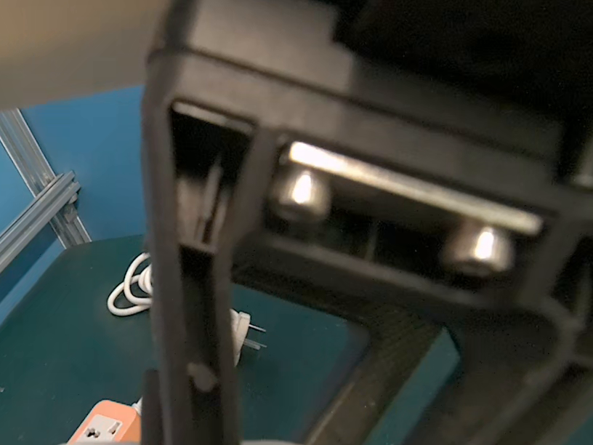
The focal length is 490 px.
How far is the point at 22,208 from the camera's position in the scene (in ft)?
2.13

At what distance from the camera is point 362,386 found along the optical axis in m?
0.10

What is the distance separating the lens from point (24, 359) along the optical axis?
0.47 metres

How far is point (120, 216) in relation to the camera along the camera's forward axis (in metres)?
0.69

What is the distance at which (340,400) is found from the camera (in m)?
0.10
